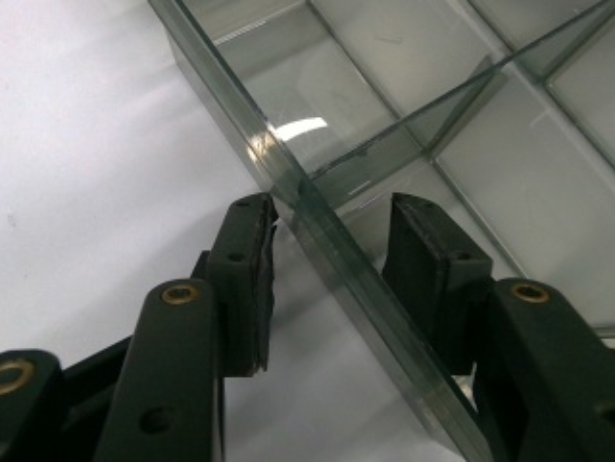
Is the surface at (x=404, y=414) more in the foreground than the wall near (x=350, y=260)?
A. Yes
B. No
B
Compare the depth of the slim dividers near (x=466, y=91) and the surface at (x=143, y=266); which is closer to the camera?
A. the surface at (x=143, y=266)
B. the slim dividers near (x=466, y=91)
B
Need depth of the surface at (x=590, y=153) from the camera.
A. 0.061 metres
B. 0.128 metres
B
How much extra distance from the camera does the surface at (x=147, y=95) have compared with the surface at (x=475, y=60)?
A. 0.015 metres
B. 0.031 metres
B
Depth estimate for the surface at (x=106, y=170), please.
A. 0.111 metres
B. 0.052 metres
C. 0.024 metres
A
What's the distance from my viewpoint to the surface at (x=506, y=77)?
A. 0.083 metres
B. 0.137 metres
A
